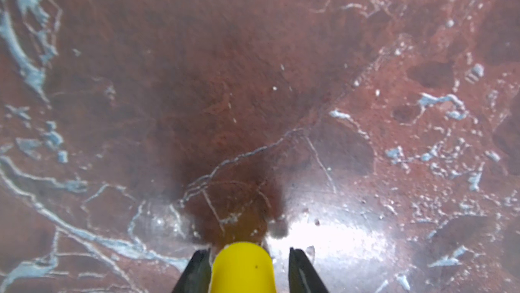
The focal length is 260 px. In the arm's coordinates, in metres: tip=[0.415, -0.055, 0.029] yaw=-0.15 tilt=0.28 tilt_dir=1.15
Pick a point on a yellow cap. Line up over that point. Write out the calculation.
Yellow cap: at (243, 292)
Going straight down, the gripper lands at: (247, 260)
Gap right in the picture ≈ -0.002 m
Gap up in the picture ≈ -0.002 m
Picture right, in the arm's axes = (cos(yaw), sin(yaw)) = (cos(-0.15), sin(-0.15)) = (0.989, -0.149)
Picture up, in the arm's axes = (-sin(yaw), cos(yaw)) = (0.149, 0.989)
Move = gap right * picture right + gap up * picture up = -0.002 * (0.989, -0.149) + (-0.002) * (0.149, 0.989) = (-0.002, -0.002) m
Target = tip + move = (0.415, -0.055) + (-0.002, -0.002) = (0.413, -0.057) m
Distance to move = sqrt((-0.002)^2 + (-0.002)^2) = 0.003 m
Lined up before the move (within 0.02 m)? 0.003 < 0.02, so yes
